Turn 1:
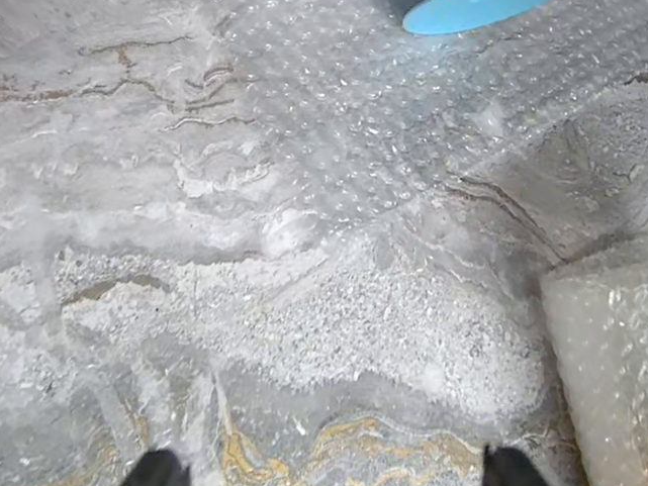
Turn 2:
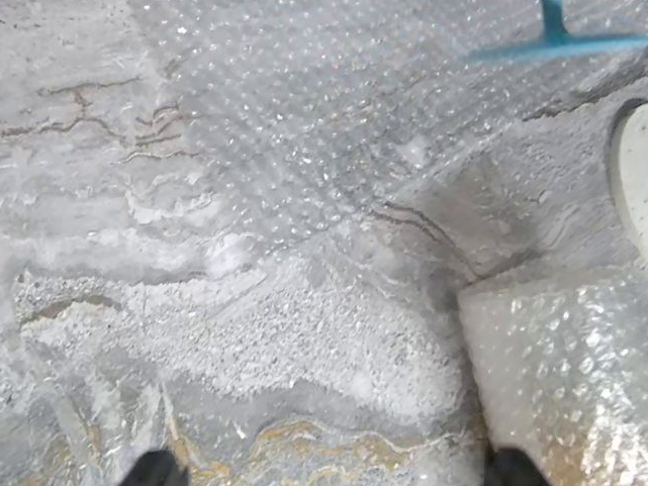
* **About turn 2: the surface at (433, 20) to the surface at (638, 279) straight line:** 21.7 centimetres
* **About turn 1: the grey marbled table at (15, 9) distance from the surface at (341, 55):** 14.2 centimetres
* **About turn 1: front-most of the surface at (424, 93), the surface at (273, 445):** the surface at (273, 445)
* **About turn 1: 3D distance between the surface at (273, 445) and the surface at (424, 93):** 16.7 centimetres
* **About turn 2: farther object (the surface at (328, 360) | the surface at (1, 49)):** the surface at (328, 360)
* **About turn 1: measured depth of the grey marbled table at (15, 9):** 26.0 centimetres
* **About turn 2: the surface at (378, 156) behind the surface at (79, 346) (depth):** 8.5 centimetres
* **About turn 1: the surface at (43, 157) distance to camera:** 26.0 centimetres
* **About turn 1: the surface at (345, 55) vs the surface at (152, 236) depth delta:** 4.4 centimetres
